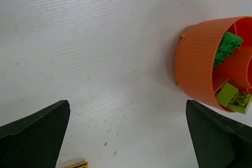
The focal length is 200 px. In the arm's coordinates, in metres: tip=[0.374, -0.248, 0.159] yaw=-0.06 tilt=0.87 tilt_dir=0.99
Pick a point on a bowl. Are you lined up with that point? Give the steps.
Bowl: at (198, 70)
Spot straight below the gripper: (77, 80)
Offset right in the picture ≈ 0.157 m
Offset up in the picture ≈ 0.009 m
Picture right, in the arm's axes = (cos(yaw), sin(yaw)) = (cos(-0.06), sin(-0.06)) = (0.998, -0.060)
Picture up, in the arm's axes = (-sin(yaw), cos(yaw)) = (0.060, 0.998)
Move = offset right · picture right + offset up · picture up = 0.157 · (0.998, -0.060) + 0.009 · (0.060, 0.998) = (0.157, 0.000) m
New position = tip + move = (0.374, -0.248) + (0.157, 0.000) = (0.531, -0.248) m
Length of the move = √(0.157² + 0.000²) = 0.157 m
Lined up (within 0.02 m)? 0.157 ≥ 0.02, so no
